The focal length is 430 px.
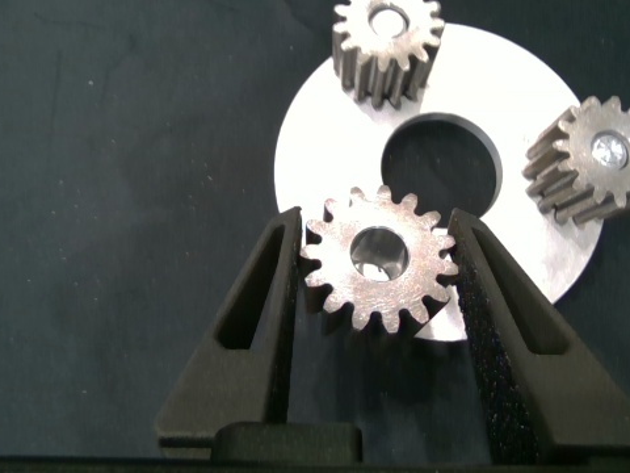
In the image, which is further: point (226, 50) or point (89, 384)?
point (226, 50)

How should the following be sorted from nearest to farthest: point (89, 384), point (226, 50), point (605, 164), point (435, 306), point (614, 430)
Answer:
point (614, 430)
point (435, 306)
point (605, 164)
point (89, 384)
point (226, 50)

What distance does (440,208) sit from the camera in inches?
7.05

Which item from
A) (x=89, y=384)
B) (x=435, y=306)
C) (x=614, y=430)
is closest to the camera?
(x=614, y=430)

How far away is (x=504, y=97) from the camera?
0.598 ft

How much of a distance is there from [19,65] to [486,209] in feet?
0.718

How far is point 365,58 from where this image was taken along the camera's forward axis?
0.161 m

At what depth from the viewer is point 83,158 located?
189 mm

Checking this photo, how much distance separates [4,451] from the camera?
6.47 inches

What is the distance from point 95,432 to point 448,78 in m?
0.204

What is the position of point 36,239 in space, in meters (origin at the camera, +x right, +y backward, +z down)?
(-0.115, -0.181, 0.001)

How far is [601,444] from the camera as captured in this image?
0.199 feet

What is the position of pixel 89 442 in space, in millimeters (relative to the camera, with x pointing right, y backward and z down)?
(-85, -164, 77)

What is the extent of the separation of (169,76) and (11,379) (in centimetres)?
14.0

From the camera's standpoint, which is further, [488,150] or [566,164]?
[488,150]

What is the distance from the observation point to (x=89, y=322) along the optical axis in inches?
6.83

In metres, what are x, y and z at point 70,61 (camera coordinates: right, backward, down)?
(-0.111, -0.199, -0.080)

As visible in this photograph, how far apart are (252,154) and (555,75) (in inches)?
5.51

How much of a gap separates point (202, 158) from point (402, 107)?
9.0 cm

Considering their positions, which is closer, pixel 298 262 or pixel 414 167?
pixel 298 262

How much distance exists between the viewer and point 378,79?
0.167 m

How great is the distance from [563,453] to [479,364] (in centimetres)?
3.2

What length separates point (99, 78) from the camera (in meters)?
0.197
